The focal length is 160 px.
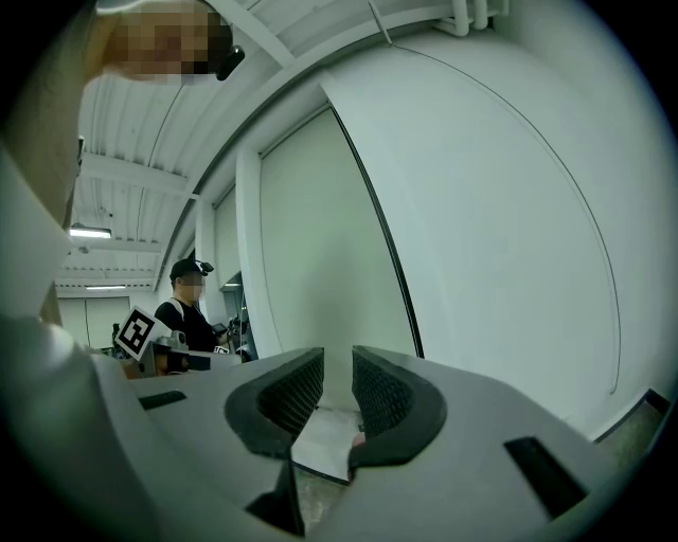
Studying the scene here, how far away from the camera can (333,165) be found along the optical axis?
870 millimetres

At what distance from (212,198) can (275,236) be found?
1.317 m

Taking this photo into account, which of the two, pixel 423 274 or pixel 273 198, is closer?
pixel 423 274

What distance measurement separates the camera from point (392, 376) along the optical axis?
0.067 meters

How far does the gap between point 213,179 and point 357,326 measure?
1969 millimetres

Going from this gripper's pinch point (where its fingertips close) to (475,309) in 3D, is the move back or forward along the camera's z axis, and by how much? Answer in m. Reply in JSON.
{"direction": "forward", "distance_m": 0.288}

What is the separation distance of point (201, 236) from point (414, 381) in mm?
2085

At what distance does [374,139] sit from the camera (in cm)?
55.5

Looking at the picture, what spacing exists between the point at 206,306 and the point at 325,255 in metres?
1.370

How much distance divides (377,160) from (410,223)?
11.68 inches

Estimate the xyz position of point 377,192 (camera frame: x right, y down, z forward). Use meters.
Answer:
(0.154, -0.289, 0.552)

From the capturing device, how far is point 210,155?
1120 mm

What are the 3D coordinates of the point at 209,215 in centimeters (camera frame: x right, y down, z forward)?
(-151.1, -64.7, 155.9)

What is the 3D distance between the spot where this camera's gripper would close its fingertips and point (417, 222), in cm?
51.6

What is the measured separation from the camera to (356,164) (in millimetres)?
792

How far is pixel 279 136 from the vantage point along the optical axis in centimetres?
109.0

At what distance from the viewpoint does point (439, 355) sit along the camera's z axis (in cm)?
43.9

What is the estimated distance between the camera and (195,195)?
1.482 metres

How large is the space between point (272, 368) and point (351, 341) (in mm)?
761

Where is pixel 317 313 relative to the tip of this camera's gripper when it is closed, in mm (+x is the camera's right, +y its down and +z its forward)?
(-97, 189, 747)

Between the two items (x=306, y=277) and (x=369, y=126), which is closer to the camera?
(x=369, y=126)

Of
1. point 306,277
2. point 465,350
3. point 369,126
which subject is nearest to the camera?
point 465,350

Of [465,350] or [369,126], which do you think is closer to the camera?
[465,350]

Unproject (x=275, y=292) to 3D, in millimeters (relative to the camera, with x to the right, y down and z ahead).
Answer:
(-399, 152, 1015)

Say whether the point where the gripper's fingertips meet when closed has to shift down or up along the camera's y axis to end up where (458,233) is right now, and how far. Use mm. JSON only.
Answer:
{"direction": "up", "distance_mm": 167}

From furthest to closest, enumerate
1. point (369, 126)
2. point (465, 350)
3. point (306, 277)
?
1. point (306, 277)
2. point (369, 126)
3. point (465, 350)

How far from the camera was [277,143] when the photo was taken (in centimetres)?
111.9
